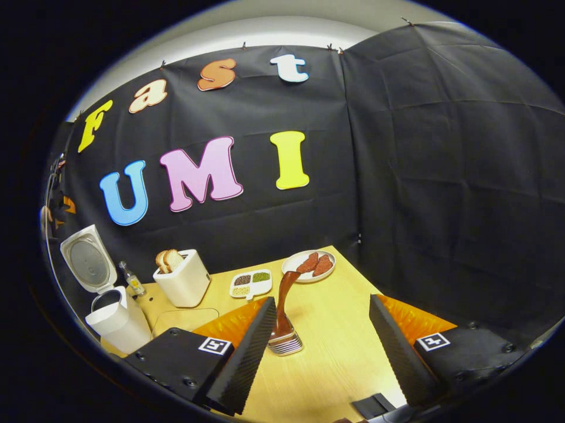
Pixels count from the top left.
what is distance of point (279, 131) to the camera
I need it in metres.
0.845 metres.
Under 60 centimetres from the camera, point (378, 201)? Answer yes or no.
No.
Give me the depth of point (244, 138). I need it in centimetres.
81.1 centimetres.
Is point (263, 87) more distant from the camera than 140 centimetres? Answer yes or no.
No.
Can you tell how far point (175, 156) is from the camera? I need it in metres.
0.739 metres.
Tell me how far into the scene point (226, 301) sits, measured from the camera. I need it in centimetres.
55.8 centimetres.
